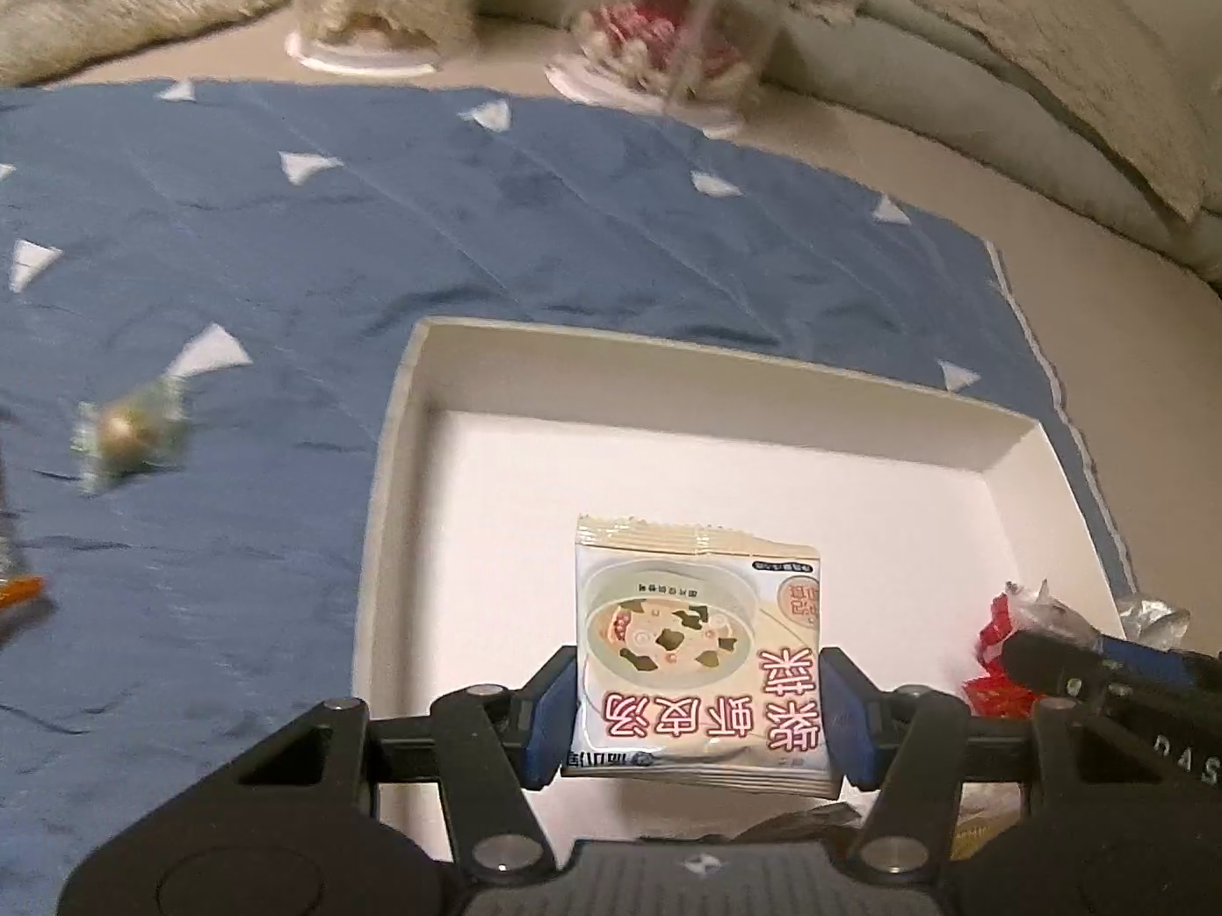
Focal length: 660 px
Vertical direction of the soup packet from the white box at column 386, row 483 in the frame: down
Which way the white box at column 386, row 483 moves to reach the soup packet, left or right in the image: right.
